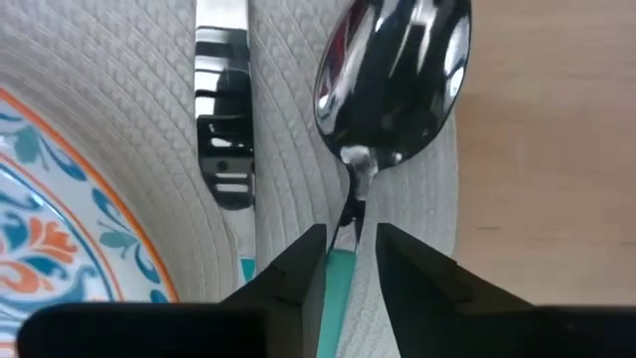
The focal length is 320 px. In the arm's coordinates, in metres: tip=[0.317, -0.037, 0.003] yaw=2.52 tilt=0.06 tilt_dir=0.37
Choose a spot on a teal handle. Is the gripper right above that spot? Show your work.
Teal handle: pixel (338, 278)
Going straight down, the gripper lands at: (350, 234)
Gap right in the image ≈ -0.003 m
Gap up in the image ≈ -0.016 m
Image right, in the arm's axes = (cos(yaw), sin(yaw)) = (cos(2.52), sin(2.52)) = (-0.813, 0.582)
Image up, in the arm's axes = (-sin(yaw), cos(yaw)) = (-0.582, -0.813)
Move = gap right × image right + gap up × image up = -0.003 × (-0.813, 0.582) + (-0.016) × (-0.582, -0.813) = (0.012, 0.011) m
Goal = tip + move = (0.317, -0.037) + (0.012, 0.011) = (0.329, -0.026) m
Length of the move = √(0.012² + 0.011²) = 0.016 m
Lined up (within 0.02 m)? 0.016 < 0.02, so yes
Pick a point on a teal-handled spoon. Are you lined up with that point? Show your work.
Teal-handled spoon: pixel (392, 69)
Going straight down, the gripper lands at: (350, 234)
Gap right in the image ≈ 0.008 m
Gap up in the image ≈ 0.054 m
Image right, in the arm's axes = (cos(yaw), sin(yaw)) = (cos(2.52), sin(2.52)) = (-0.813, 0.582)
Image up, in the arm's axes = (-sin(yaw), cos(yaw)) = (-0.582, -0.813)
Move = gap right × image right + gap up × image up = 0.008 × (-0.813, 0.582) + 0.054 × (-0.582, -0.813) = (-0.038, -0.039) m
Goal = tip + move = (0.317, -0.037) + (-0.038, -0.039) = (0.279, -0.076) m
Length of the move = √((-0.038)² + (-0.039)²) = 0.054 m
Lined up (within 0.02 m)? 0.054 ≥ 0.02, so no
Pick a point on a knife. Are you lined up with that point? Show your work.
Knife: pixel (221, 99)
Going straight down, the gripper lands at: (350, 234)
Gap right in the image ≈ -0.040 m
Gap up in the image ≈ 0.045 m
Image right, in the arm's axes = (cos(yaw), sin(yaw)) = (cos(2.52), sin(2.52)) = (-0.813, 0.582)
Image up, in the arm's axes = (-sin(yaw), cos(yaw)) = (-0.582, -0.813)
Move = gap right × image right + gap up × image up = -0.040 × (-0.813, 0.582) + 0.045 × (-0.582, -0.813) = (0.006, -0.060) m
Goal = tip + move = (0.317, -0.037) + (0.006, -0.060) = (0.323, -0.097) m
Length of the move = √(0.006² + (-0.060)²) = 0.060 m
Lined up (within 0.02 m)? 0.060 ≥ 0.02, so no
